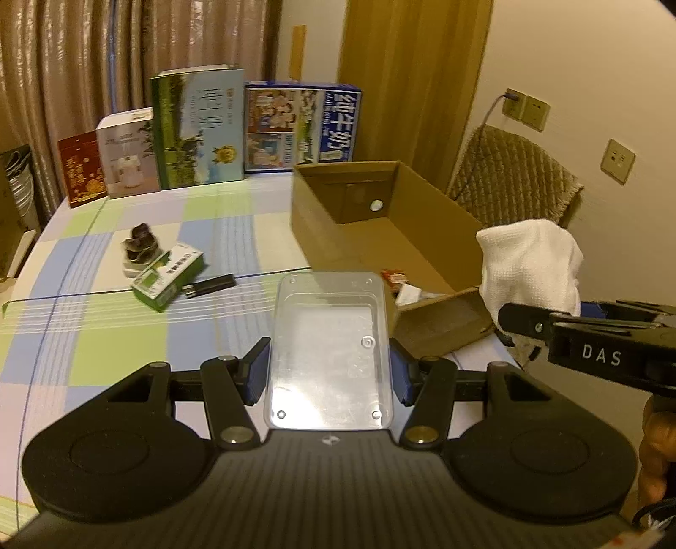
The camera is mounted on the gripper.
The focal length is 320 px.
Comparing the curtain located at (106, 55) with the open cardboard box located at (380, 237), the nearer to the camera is the open cardboard box.
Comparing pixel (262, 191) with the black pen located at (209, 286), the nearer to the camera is the black pen located at (209, 286).
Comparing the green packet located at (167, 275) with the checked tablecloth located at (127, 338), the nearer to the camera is the checked tablecloth.
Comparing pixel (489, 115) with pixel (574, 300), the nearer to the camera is pixel (574, 300).
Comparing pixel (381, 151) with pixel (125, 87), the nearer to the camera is pixel (381, 151).
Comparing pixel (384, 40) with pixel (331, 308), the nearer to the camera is pixel (331, 308).
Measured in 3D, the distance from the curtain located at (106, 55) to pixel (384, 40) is 48.6 inches.
